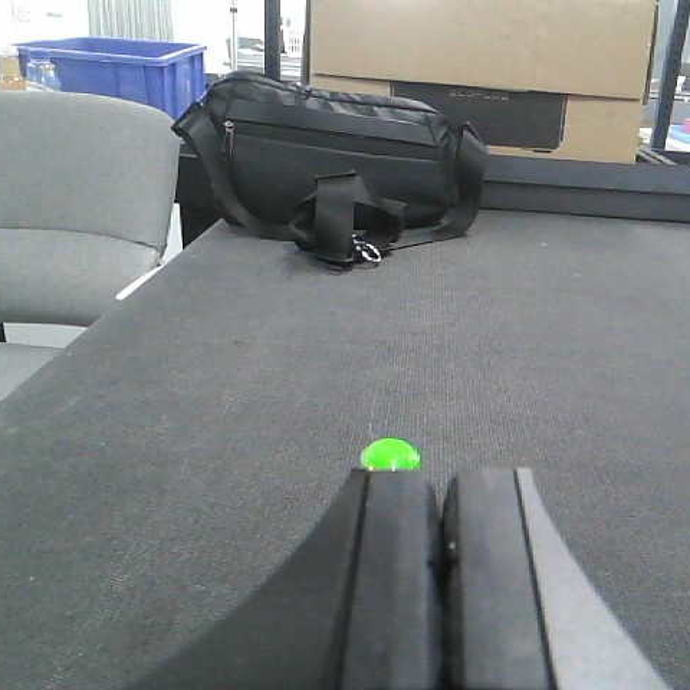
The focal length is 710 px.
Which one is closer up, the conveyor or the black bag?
the conveyor
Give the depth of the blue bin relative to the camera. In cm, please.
147.1 centimeters
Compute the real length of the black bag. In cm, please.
34.7 centimeters
